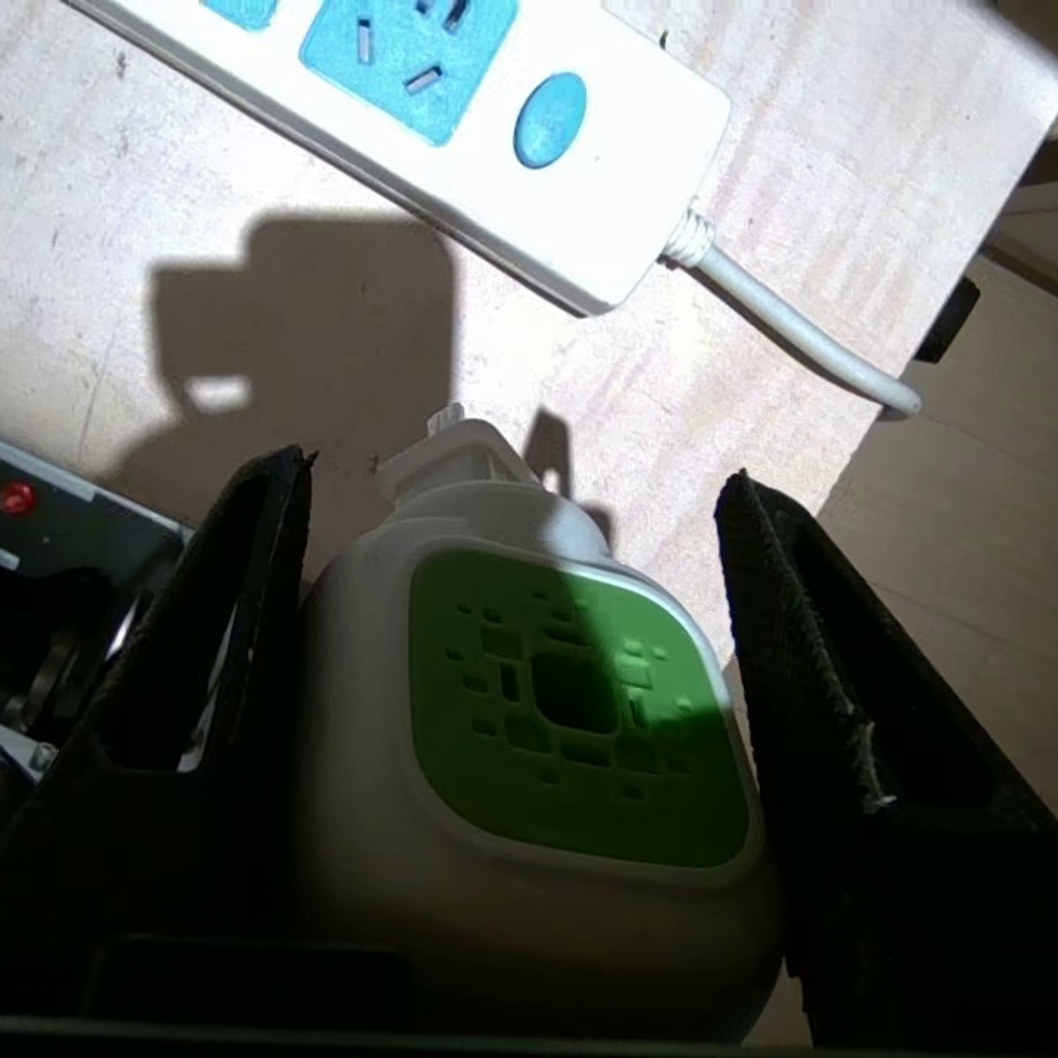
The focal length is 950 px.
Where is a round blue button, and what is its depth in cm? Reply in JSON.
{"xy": [560, 97], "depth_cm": 19.6}
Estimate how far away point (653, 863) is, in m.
0.078
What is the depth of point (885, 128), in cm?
23.6
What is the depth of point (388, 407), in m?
0.238
